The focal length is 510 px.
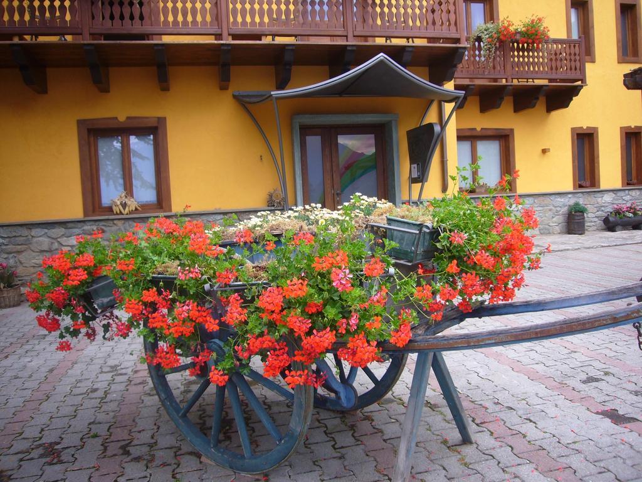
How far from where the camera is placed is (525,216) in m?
2.29

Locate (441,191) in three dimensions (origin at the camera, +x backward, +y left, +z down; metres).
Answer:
(-10.05, -2.36, -0.98)

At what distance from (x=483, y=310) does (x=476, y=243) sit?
0.46 metres

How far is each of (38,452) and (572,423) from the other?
307 cm

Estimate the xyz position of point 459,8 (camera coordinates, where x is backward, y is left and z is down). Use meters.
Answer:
(-9.21, -2.49, -4.16)

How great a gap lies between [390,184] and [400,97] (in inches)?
64.8

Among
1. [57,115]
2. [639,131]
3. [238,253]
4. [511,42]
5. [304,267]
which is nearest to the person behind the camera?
[304,267]

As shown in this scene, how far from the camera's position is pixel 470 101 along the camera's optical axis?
12539 mm

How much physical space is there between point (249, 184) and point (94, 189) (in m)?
2.62

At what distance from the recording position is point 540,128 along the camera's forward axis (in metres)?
13.1

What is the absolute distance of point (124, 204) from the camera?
872 cm

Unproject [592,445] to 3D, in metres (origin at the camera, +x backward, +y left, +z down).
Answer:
(-2.69, -1.42, 1.07)

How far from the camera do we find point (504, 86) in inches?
466

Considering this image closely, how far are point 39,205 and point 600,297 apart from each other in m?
8.57

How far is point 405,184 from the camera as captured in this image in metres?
9.90

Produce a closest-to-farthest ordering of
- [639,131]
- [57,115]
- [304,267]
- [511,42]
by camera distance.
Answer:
[304,267] → [57,115] → [511,42] → [639,131]

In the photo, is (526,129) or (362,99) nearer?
(362,99)

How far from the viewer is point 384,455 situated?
2695 mm

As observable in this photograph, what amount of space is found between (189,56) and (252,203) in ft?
8.63

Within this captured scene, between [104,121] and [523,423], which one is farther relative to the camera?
[104,121]

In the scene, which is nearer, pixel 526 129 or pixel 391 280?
pixel 391 280

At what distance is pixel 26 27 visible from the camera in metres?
7.74

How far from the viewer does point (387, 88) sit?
28.6 ft
